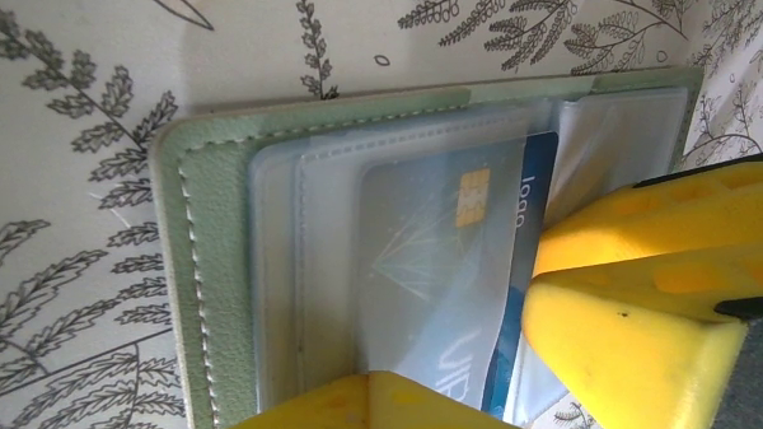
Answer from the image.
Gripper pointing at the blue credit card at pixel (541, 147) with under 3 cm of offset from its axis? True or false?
false
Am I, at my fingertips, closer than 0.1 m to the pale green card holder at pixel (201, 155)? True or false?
true
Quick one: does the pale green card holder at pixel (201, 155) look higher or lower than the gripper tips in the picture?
higher
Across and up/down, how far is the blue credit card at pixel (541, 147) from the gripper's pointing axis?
right by 3.8 cm, up by 3.8 cm
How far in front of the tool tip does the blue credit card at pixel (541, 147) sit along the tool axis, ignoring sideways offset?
3.6 cm
